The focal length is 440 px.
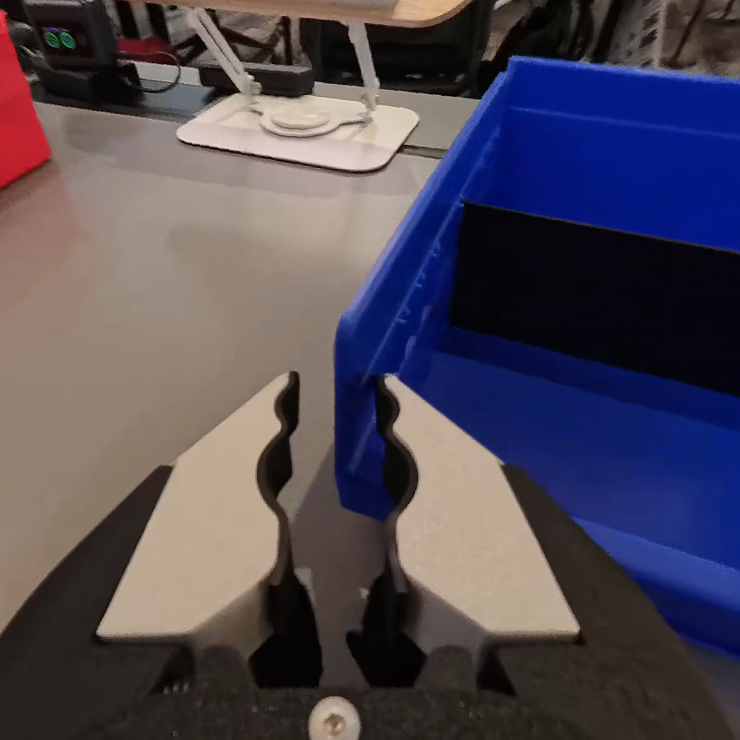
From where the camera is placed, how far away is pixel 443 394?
24.2 cm

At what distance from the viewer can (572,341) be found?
10.15 inches

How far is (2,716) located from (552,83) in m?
0.373

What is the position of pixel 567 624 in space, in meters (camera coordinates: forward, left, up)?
(0.062, -0.028, -0.037)

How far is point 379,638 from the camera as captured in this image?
0.511ft

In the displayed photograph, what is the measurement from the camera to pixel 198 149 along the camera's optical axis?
0.461m

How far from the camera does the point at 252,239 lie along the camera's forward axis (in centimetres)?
34.9

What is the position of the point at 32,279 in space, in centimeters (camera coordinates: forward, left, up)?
(30.1, 23.7, 6.1)

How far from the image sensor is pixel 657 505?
7.88 inches

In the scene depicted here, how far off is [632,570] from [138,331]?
27.6cm

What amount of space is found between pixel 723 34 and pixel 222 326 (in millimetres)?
4941

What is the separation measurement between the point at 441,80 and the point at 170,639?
1783mm

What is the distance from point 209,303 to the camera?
293 millimetres

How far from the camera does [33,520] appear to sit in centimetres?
18.0

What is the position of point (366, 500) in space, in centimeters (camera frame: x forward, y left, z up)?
(15.7, 0.2, -4.9)

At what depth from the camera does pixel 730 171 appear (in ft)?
1.001
